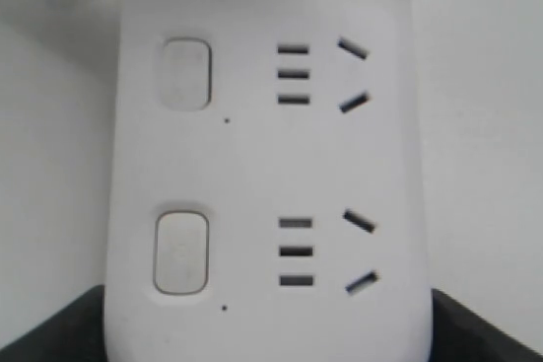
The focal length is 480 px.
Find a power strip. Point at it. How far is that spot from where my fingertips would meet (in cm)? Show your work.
Where the fingertips would meet: at (270, 344), depth ≈ 12.0 cm
Power strip: at (265, 197), depth ≈ 9.6 cm
Ahead = object depth − fingertip depth = 9.6 − 12.0 = -2.4 cm
Right of the fingertips ≈ -0.1 cm
Down from the fingertips ≈ -3.5 cm
Straight-line distance = √(ahead² + right² + down²) = √((-2.4)² + (-0.1)² + (-3.5)²) = 4.2 cm
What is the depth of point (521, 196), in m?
0.14
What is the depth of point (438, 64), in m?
0.14
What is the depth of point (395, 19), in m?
0.11
